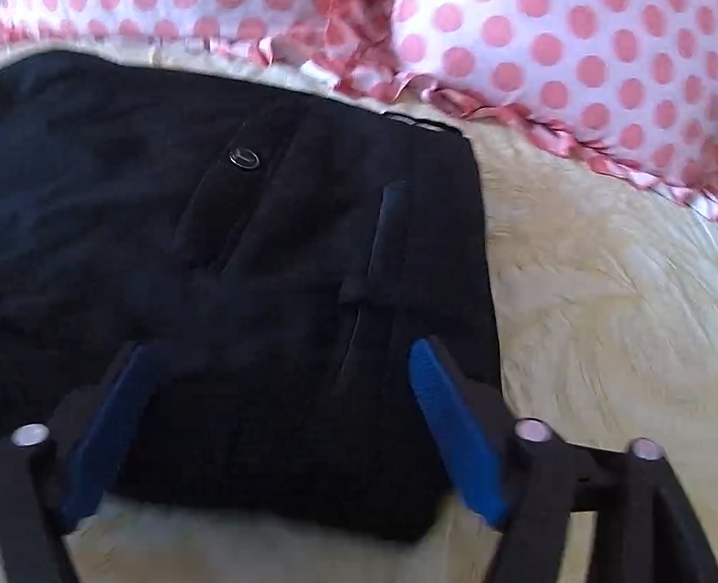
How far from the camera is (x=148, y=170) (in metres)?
0.168

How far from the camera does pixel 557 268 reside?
0.227 meters

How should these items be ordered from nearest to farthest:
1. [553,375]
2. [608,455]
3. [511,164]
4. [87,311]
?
[608,455] < [87,311] < [553,375] < [511,164]

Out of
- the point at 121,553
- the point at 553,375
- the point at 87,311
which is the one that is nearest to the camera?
the point at 121,553

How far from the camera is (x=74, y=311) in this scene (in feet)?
0.406

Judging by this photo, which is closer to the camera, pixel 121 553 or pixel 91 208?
pixel 121 553

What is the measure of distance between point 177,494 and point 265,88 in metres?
0.219

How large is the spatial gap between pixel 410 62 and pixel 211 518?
0.360 m

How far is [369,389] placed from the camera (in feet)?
0.392

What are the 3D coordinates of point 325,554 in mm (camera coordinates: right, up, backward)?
(-7, -82, -116)

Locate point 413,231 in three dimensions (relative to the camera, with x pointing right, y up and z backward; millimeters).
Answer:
(21, 23, -164)

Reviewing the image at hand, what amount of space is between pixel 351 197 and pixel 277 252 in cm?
4.3

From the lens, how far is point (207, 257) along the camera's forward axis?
0.146m

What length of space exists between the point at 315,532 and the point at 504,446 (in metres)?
0.073

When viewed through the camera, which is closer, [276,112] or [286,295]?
[286,295]

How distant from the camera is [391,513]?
0.360 feet

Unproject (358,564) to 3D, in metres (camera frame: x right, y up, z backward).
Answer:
(0.004, -0.085, -0.116)

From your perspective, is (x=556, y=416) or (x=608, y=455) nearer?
(x=608, y=455)

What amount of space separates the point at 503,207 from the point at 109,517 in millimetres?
252

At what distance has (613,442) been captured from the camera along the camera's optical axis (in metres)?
0.159

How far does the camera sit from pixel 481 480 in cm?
7.6

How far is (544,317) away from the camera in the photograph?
20.0cm
